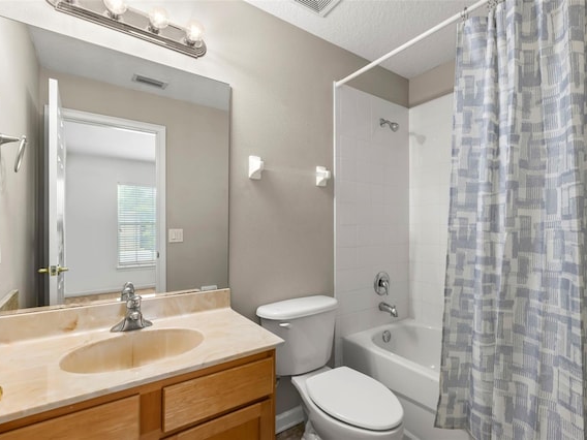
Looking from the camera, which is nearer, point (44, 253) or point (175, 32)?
point (44, 253)

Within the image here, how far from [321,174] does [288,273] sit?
2.12 feet

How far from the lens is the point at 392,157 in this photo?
2443 mm

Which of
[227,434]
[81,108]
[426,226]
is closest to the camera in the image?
[227,434]

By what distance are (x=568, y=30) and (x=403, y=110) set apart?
62.0 inches

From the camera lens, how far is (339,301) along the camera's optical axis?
2108 millimetres

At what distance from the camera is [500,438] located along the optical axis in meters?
1.13

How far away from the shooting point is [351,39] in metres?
2.04

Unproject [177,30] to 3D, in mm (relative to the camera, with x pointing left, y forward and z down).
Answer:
(541, 1509, -887)

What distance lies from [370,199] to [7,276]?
197 centimetres

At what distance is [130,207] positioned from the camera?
57.4 inches

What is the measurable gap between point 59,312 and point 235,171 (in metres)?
0.95

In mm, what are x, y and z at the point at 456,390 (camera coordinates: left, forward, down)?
(-684, 1301, 716)

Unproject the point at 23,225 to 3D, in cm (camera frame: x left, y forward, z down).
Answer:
(101, 123, 2)

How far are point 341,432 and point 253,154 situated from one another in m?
1.37

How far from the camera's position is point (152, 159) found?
150 centimetres

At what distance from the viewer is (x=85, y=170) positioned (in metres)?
1.36

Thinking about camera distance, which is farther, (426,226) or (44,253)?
(426,226)

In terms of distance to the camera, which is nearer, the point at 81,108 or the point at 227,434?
the point at 227,434

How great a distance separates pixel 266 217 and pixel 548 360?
1.36 m

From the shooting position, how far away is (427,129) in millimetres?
2433

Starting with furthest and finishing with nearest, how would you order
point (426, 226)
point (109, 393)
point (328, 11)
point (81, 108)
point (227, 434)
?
point (426, 226) → point (328, 11) → point (81, 108) → point (227, 434) → point (109, 393)

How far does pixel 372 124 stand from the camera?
2.31 meters
